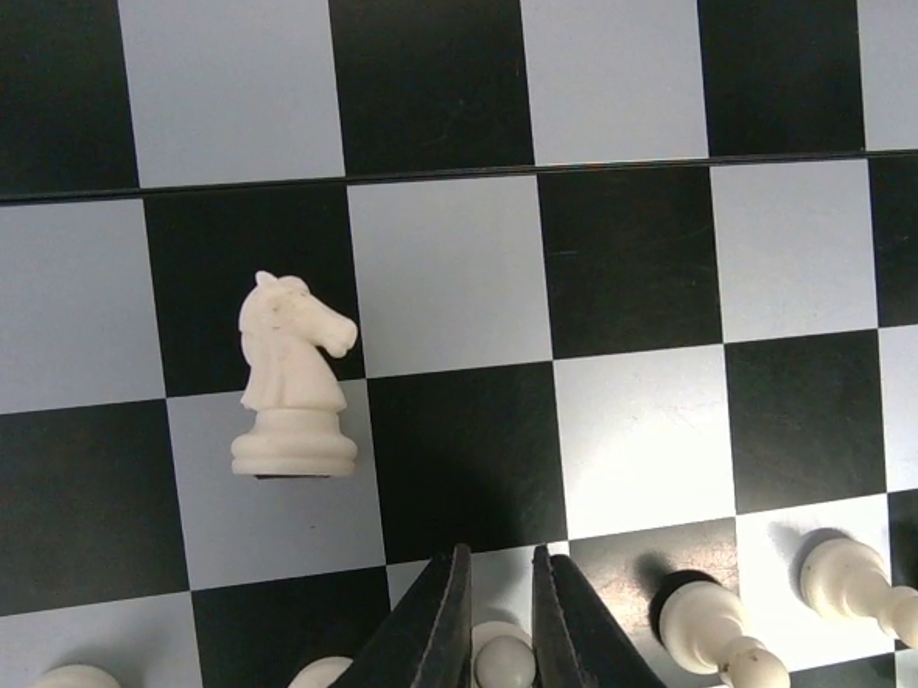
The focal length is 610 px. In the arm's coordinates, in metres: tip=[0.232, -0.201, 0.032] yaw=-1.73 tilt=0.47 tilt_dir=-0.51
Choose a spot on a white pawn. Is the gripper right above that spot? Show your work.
White pawn: at (506, 671)
Spot straight below the gripper: (495, 568)
Gap right in the image: about 0.000 m
Gap up in the image: about -0.013 m
Image right, in the arm's axes = (cos(yaw), sin(yaw)) = (cos(-1.73), sin(-1.73)) = (-0.159, -0.987)
Image up, in the arm's axes = (-sin(yaw), cos(yaw)) = (0.987, -0.159)
Move = gap right * image right + gap up * image up = 0.000 * (-0.159, -0.987) + (-0.013) * (0.987, -0.159) = (-0.013, 0.002) m
Target = tip + move = (0.232, -0.201) + (-0.013, 0.002) = (0.219, -0.199) m
Length of the move = sqrt((-0.013)^2 + 0.002^2) = 0.013 m
Lined up (within 0.02 m)? 0.013 < 0.02, so yes
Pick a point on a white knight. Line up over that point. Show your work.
White knight: at (293, 380)
Spot straight below the gripper: (495, 568)
Gap right in the image: about -0.032 m
Gap up in the image: about 0.032 m
Image right, in the arm's axes = (cos(yaw), sin(yaw)) = (cos(-1.73), sin(-1.73)) = (-0.159, -0.987)
Image up, in the arm's axes = (-sin(yaw), cos(yaw)) = (0.987, -0.159)
Move = gap right * image right + gap up * image up = -0.032 * (-0.159, -0.987) + 0.032 * (0.987, -0.159) = (0.037, 0.026) m
Target = tip + move = (0.232, -0.201) + (0.037, 0.026) = (0.269, -0.175) m
Length of the move = sqrt(0.037^2 + 0.026^2) = 0.045 m
Lined up before moving (within 0.02 m)? 0.045 >= 0.02, so no
